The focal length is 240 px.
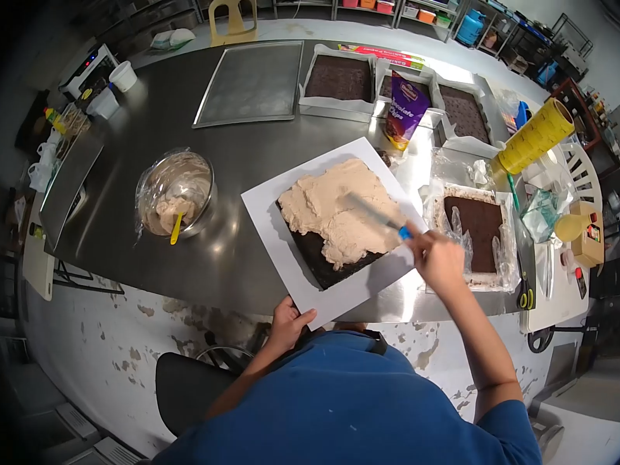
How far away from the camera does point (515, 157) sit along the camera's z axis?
50.7 centimetres

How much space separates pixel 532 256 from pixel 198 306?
1591 millimetres

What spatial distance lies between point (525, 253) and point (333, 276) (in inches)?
26.16

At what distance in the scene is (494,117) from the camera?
643 mm

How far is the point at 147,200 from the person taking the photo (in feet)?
1.587

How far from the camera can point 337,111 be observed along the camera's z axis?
608 millimetres

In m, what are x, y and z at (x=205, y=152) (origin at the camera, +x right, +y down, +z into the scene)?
(-0.345, -0.257, 0.693)

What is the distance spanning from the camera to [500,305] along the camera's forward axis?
1.571 ft

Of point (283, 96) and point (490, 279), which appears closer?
point (490, 279)

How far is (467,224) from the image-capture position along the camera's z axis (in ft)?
1.693

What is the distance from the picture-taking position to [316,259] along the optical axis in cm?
40.6

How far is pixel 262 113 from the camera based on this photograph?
648 mm

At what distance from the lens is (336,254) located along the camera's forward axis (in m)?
0.396

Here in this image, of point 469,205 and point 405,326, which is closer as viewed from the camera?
point 469,205

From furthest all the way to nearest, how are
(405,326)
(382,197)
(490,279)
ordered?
1. (405,326)
2. (490,279)
3. (382,197)

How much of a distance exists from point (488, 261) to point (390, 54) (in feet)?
2.499

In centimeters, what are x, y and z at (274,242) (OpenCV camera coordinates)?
(-6.7, 1.8, 44.6)

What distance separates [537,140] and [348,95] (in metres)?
0.593

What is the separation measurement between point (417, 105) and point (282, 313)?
1.709 ft

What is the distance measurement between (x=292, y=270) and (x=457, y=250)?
0.282m

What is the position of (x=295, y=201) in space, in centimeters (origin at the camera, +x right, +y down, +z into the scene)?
(-2.6, -5.5, 42.6)

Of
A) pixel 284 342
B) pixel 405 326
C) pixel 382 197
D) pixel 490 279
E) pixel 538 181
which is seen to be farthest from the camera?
pixel 405 326

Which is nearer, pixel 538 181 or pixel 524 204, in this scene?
pixel 524 204
